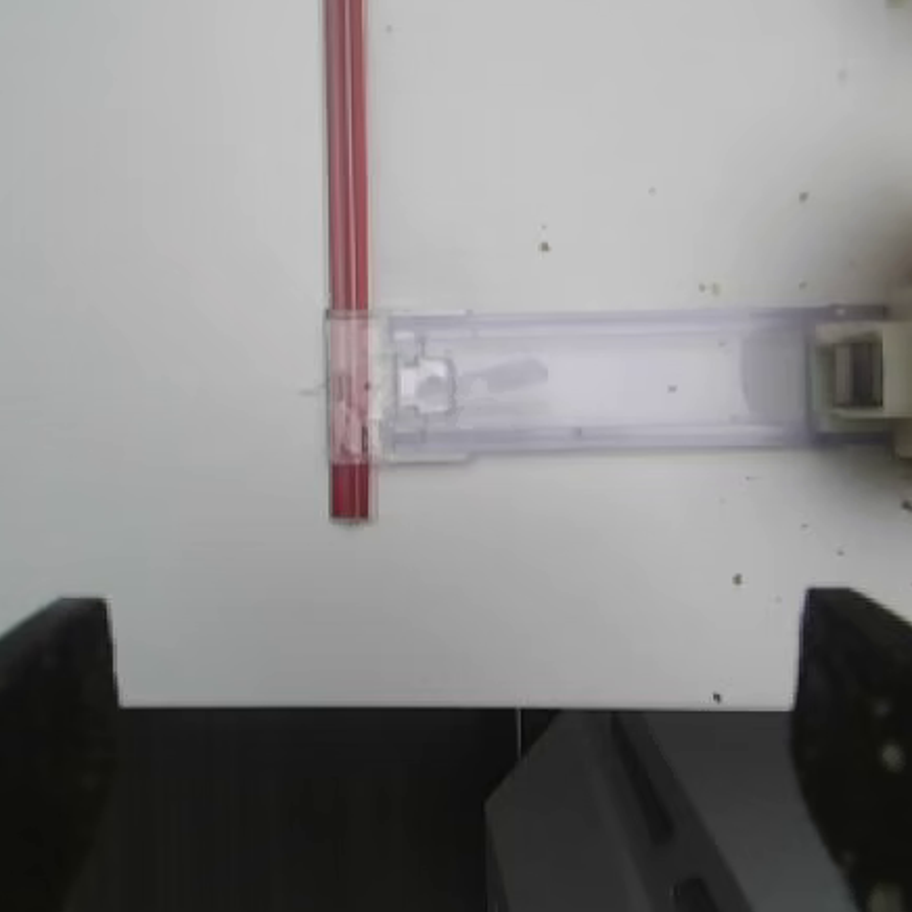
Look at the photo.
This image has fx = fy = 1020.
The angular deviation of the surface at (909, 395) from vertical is 78°.
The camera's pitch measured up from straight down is 3°.
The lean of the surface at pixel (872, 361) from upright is 2°.
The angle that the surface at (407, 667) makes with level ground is 0°.
